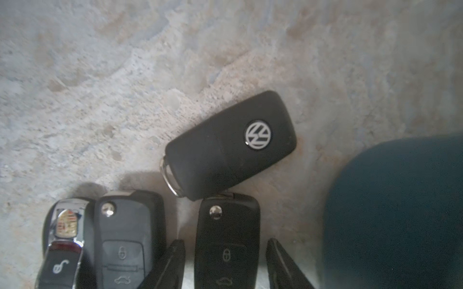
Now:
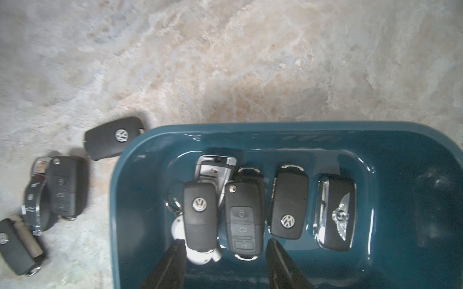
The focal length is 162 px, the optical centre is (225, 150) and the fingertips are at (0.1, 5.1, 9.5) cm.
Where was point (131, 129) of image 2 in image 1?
[274, 121]
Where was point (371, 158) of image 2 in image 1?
out of view
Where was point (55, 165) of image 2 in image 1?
[104, 217]
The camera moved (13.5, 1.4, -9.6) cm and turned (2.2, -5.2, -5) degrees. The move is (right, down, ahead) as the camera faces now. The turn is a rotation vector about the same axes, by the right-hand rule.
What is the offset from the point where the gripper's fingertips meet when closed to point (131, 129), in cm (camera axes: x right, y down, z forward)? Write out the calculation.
In image 1: (274, 121)
Lens distortion: small
Corrected for the turn = (274, 121) rotated by (-2.2, 5.2, 5) degrees = (292, 132)
Shift in x = 292 - 131 = 161 px
Pixels from centre = 292 - 225 = 67 px
Depth = (focal length * move right - pixels from centre * move ahead) / shift = (162 * 13.5 - 67 * (-9.6)) / 161 = (2187 - (-643.2)) / 161 = 2830.2 / 161 = 17.6 cm
Right of the camera: about -10.3 cm
Down from the camera: about -2.1 cm
From the fingertips = (right, down, depth) - fingertips = (-10.3, -2.1, 17.6) - (0.1, 5.1, 9.5) = (-10.4, -7.2, 8.1) cm
Between the fingers? no
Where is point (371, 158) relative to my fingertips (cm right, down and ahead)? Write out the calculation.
In image 1: out of view, so can't triangulate
Depth by eye: about 16.1 cm
Right of the camera = (x - centre x) * depth / focal length = (371 - 225) * 16.1 / 162 = 14.5 cm
Down from the camera = (y - centre y) * depth / focal length = (158 - 150) * 16.1 / 162 = 0.8 cm
From the fingertips = (right, down, depth) - fingertips = (14.5, 0.8, 16.1) - (0.1, 5.1, 9.5) = (14.4, -4.3, 6.6) cm
Between the fingers? no
